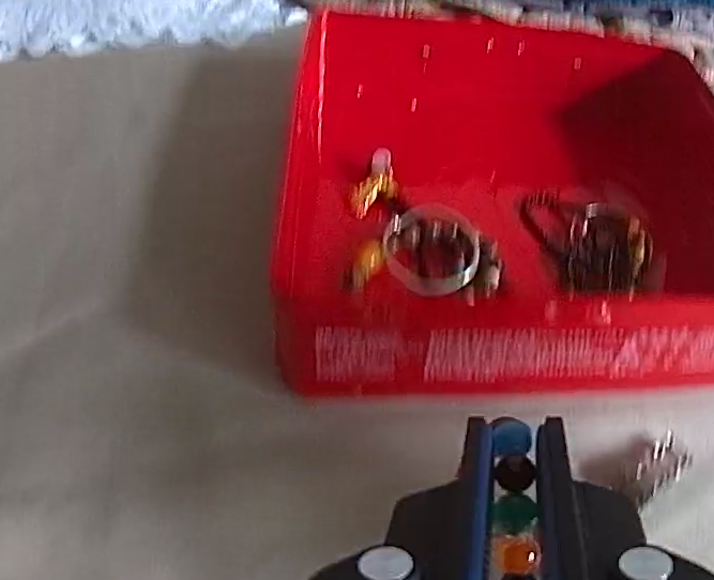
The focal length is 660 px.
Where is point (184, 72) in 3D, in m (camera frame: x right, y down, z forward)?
(-0.130, -0.153, 0.446)

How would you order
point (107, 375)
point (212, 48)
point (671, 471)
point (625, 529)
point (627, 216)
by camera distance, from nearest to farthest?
point (625, 529) < point (671, 471) < point (107, 375) < point (627, 216) < point (212, 48)

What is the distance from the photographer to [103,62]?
45.5 cm

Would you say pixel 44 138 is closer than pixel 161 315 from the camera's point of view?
No

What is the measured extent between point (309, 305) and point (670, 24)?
42.1cm

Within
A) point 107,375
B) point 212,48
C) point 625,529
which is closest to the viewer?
point 625,529

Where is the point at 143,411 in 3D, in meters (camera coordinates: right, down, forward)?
(-0.095, 0.052, 0.275)

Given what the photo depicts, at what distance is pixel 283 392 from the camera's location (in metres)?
0.284

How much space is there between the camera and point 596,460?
264 mm

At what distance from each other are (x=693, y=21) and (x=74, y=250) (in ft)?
1.644

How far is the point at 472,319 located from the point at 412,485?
73 mm

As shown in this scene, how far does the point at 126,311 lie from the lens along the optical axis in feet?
1.013

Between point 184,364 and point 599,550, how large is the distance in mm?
239

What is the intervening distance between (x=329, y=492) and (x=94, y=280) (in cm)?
16.3

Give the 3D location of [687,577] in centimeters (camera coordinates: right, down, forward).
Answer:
(3.8, 3.5, 6.7)

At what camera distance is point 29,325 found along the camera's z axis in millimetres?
301

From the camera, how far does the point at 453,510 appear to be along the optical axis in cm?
9.2

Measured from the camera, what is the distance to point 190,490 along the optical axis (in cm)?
25.3

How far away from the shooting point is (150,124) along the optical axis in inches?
15.93

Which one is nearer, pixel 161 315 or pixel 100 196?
pixel 161 315

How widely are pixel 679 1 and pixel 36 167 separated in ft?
1.674

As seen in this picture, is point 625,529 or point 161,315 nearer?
point 625,529

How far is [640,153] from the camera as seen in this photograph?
16.10 inches
